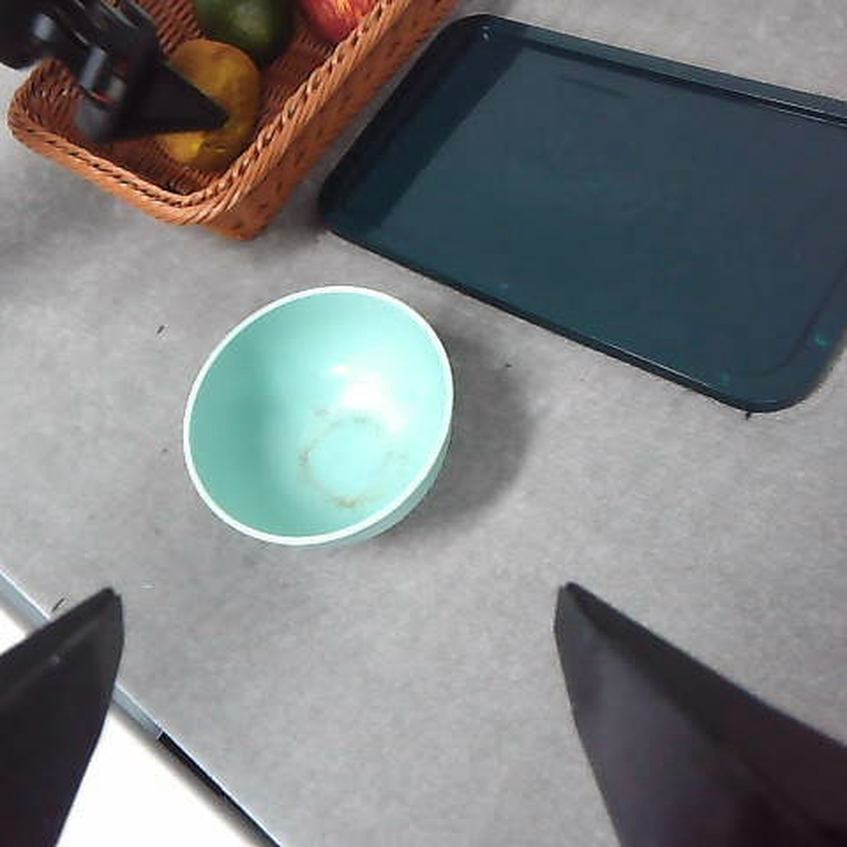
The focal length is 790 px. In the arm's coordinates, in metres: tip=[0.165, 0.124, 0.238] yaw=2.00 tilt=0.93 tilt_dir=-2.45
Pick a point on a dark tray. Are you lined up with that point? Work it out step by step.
Dark tray: pixel (625, 202)
Where the gripper would land, going straight down: (525, 768)
Error right in the picture ~ 0.078 m
Error up in the picture ~ 0.252 m
Picture right, in the arm's axes = (cos(yaw), sin(yaw)) = (cos(2.00), sin(2.00)) = (-0.416, 0.909)
Picture up, in the arm's axes = (-sin(yaw), cos(yaw)) = (-0.909, -0.416)
Move = error right * picture right + error up * picture up = 0.078 * (-0.416, 0.909) + 0.252 * (-0.909, -0.416) = (-0.262, -0.034) m
Goal = tip + move = (0.165, 0.124) + (-0.262, -0.034) = (-0.097, 0.090) m
Distance to move = sqrt((-0.262)**2 + (-0.034)**2) = 0.264 m
Lined up (within 0.02 m)? 0.264 >= 0.02, so no
